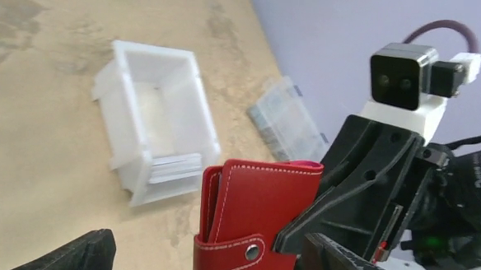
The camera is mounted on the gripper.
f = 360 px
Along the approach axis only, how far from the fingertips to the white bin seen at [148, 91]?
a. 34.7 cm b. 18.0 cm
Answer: a
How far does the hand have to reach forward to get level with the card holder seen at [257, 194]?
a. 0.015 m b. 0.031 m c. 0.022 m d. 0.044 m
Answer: d
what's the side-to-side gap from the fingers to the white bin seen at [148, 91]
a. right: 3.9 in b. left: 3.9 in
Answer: b
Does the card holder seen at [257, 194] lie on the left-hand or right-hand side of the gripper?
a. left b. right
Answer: b
